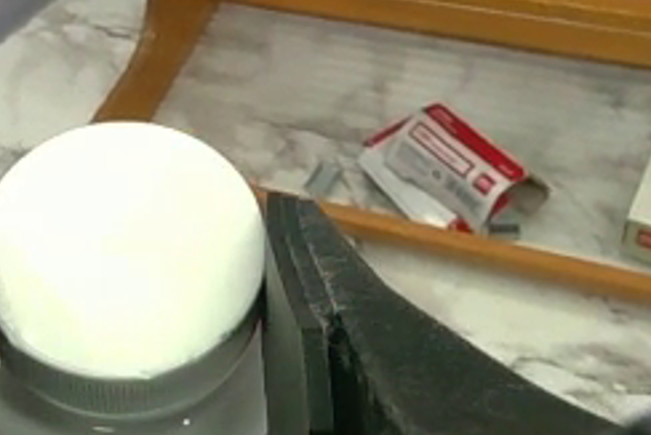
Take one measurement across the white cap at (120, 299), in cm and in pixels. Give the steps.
Real span: about 3.9 cm
Endpoints: (120, 124), (120, 412)
Apparent span = 412 - 124 = 288 px
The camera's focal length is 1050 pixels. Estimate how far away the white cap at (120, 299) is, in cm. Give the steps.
Depth = focal length * real span / apparent span = 1050 * 3.9 / 288 = 14.2 cm
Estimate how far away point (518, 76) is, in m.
0.635
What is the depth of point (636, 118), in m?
0.595
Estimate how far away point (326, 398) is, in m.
0.101
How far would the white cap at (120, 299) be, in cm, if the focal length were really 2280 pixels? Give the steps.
Depth = focal length * real span / apparent span = 2280 * 3.9 / 288 = 30.9 cm
